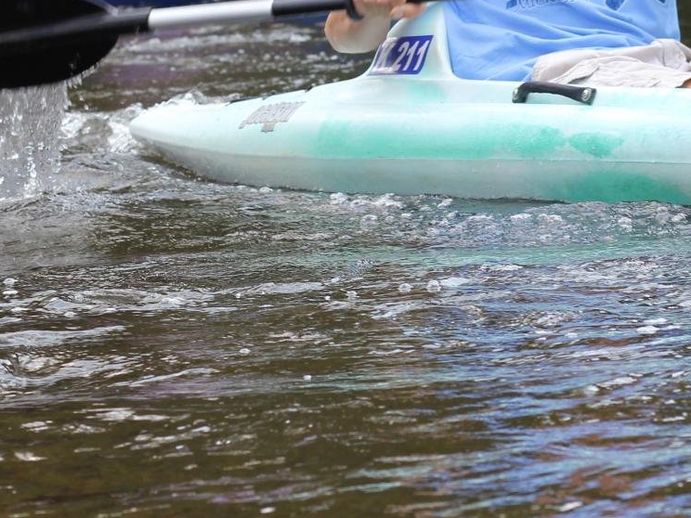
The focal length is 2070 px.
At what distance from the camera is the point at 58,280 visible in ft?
13.0

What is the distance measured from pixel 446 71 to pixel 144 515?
89.0 inches

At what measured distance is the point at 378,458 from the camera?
2.65 m

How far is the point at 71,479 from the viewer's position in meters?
2.68

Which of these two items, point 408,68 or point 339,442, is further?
point 408,68

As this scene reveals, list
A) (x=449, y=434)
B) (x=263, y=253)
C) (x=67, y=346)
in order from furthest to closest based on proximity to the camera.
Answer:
(x=263, y=253) > (x=67, y=346) > (x=449, y=434)

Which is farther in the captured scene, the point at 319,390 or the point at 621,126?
the point at 621,126

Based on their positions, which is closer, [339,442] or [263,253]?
[339,442]

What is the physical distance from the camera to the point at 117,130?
19.8 feet

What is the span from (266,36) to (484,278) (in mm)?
4919

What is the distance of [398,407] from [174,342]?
2.03ft

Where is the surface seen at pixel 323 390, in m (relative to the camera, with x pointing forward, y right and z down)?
(3.01, -0.03, 0.19)

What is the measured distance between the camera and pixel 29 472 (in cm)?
273

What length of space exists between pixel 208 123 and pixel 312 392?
226 cm

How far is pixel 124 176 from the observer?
17.2 feet

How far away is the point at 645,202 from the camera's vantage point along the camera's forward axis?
4172 millimetres

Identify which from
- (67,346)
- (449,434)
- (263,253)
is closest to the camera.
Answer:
(449,434)

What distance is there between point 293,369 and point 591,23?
5.32ft

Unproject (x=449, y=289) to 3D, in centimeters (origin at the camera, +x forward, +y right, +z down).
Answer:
(363, 18, 5)

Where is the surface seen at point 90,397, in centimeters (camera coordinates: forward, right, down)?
(307, -37, 20)

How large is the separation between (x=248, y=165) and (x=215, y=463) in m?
2.31

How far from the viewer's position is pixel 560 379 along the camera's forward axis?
295cm

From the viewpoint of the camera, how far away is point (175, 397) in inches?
119
